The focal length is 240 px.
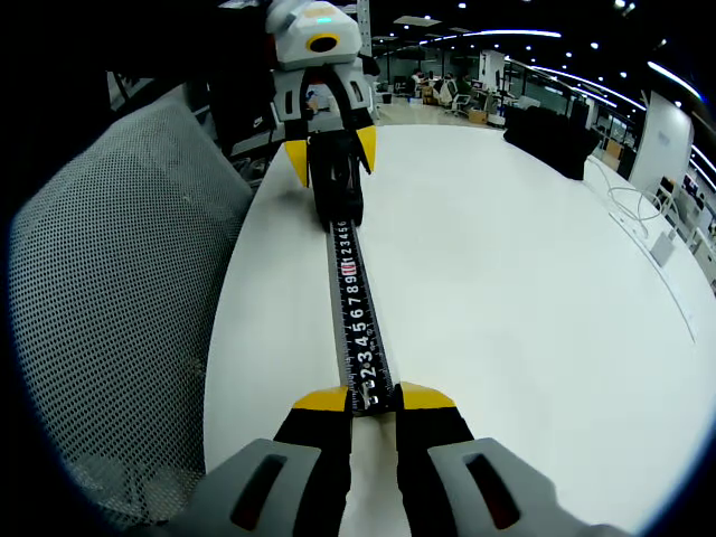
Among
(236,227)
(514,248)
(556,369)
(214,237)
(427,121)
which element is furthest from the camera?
(427,121)

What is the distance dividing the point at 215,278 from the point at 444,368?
0.225m

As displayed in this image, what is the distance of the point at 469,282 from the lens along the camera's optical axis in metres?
0.174

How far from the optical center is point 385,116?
3.333 m

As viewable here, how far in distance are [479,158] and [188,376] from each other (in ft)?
1.637

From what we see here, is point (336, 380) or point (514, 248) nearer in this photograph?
point (336, 380)

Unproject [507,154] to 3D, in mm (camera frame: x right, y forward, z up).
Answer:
(288, 383, 248)

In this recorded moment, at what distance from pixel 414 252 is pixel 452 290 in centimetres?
4.8

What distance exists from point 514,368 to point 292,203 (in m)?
0.281

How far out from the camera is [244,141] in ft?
2.741

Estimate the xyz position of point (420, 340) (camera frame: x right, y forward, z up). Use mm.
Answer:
(34, 145, -42)

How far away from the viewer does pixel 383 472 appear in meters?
0.093

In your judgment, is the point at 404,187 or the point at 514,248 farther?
the point at 404,187

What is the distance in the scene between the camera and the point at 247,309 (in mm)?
169

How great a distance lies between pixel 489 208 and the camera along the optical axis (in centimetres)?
24.2

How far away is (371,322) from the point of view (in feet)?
0.478

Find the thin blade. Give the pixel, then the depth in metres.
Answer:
[355,303], 0.156 metres

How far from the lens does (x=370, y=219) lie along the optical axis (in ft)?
0.769
